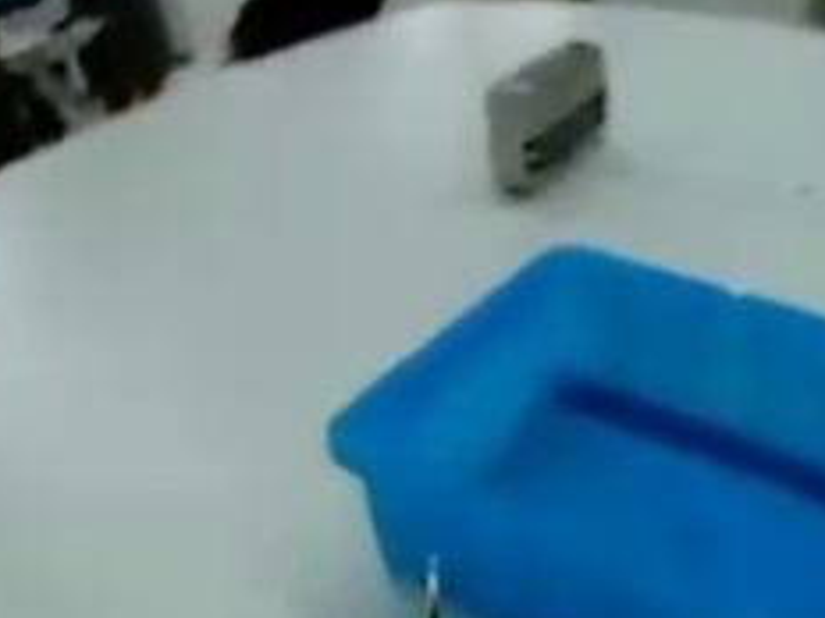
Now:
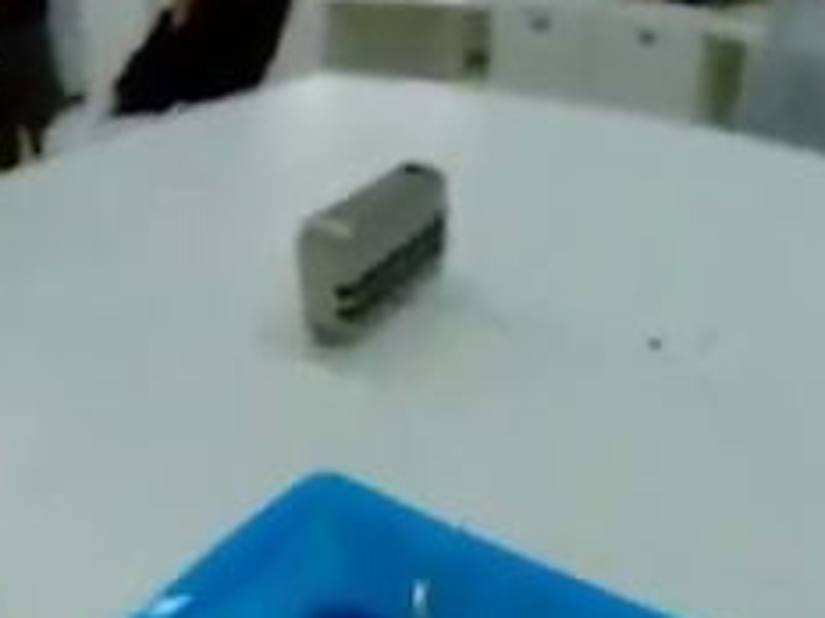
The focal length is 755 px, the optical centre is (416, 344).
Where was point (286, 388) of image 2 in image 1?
[480, 231]
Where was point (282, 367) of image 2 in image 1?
[474, 216]
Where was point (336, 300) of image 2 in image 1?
[523, 154]
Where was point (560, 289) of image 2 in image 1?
[712, 154]
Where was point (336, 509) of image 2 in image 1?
[575, 273]
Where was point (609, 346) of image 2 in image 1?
[765, 194]
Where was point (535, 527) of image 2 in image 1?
hidden
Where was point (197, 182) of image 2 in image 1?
[351, 90]
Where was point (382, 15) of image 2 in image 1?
out of view
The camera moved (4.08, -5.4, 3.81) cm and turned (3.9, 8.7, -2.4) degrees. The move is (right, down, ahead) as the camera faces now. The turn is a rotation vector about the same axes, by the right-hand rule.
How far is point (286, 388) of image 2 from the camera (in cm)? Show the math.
Same point in image 1: (480, 231)
Lens distortion: small
With the camera's turn undone = (480, 231) rotated by (-3.9, -8.7, 2.4) degrees = (369, 284)
Parallax in y = 284 - 388 = -104 px
Pixels from centre = 284 - 344 = -60 px
Depth = (focal length × move down - pixels from centre × move ahead) / parallax = (755 × (-5.4) - (-60) × 3.81) / (-104) = (-4077 - (-228.6)) / (-104) = -3848.4 / (-104) = 37.0 cm
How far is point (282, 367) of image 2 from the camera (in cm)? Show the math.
Same point in image 1: (474, 216)
Lens distortion: small
With the camera's turn undone = (474, 216) rotated by (-3.9, -8.7, 2.4) degrees = (363, 269)
Parallax in y = 269 - 367 = -98 px
Pixels from centre = 269 - 344 = -75 px
Depth = (focal length × move down - pixels from centre × move ahead) / parallax = (755 × (-5.4) - (-75) × 3.81) / (-98) = (-4077 - (-285.75)) / (-98) = -3791.25 / (-98) = 38.7 cm
